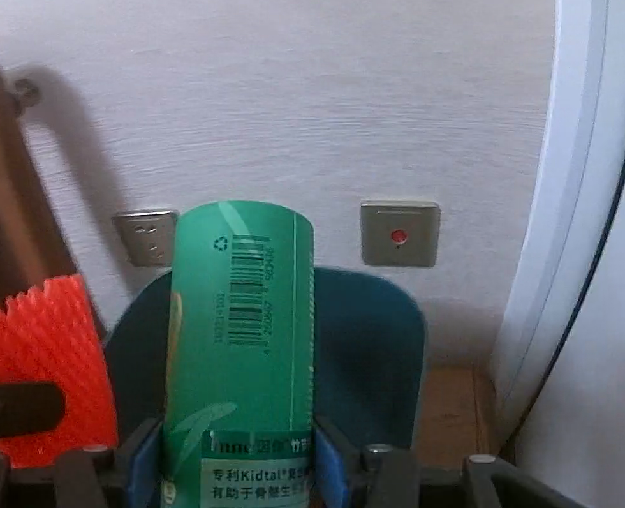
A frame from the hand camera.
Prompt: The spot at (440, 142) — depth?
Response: 17.6 inches

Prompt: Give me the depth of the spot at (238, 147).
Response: 18.4 inches

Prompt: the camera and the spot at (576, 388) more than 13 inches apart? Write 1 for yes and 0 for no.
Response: 1

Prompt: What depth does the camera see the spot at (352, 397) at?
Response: 16.7 inches

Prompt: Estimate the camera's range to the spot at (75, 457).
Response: 3.1 inches

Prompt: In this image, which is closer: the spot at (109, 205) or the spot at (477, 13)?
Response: The spot at (477, 13)

